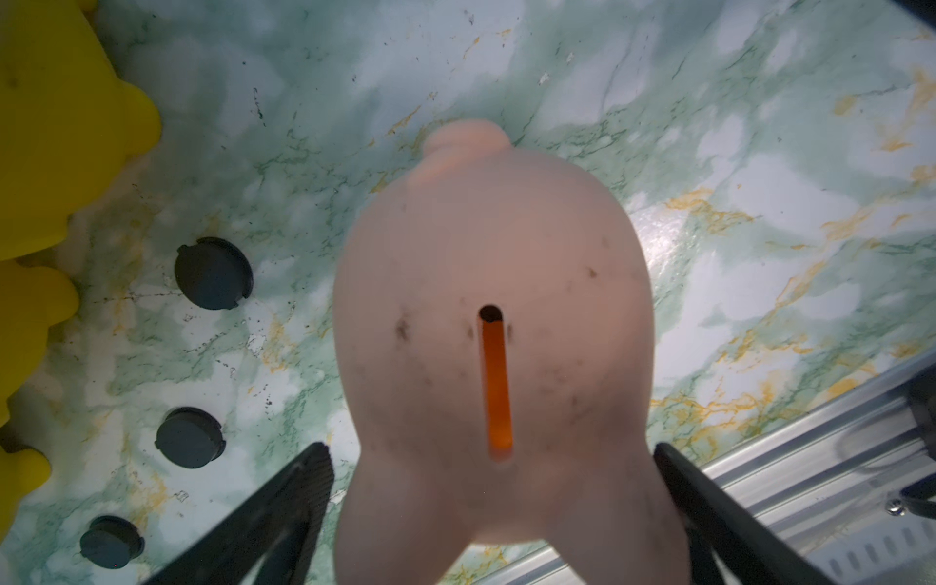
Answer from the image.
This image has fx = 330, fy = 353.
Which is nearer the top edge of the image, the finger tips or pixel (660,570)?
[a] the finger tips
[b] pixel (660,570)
a
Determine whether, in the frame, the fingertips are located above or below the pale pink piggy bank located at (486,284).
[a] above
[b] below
b
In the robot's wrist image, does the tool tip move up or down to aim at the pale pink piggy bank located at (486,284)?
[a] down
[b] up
b
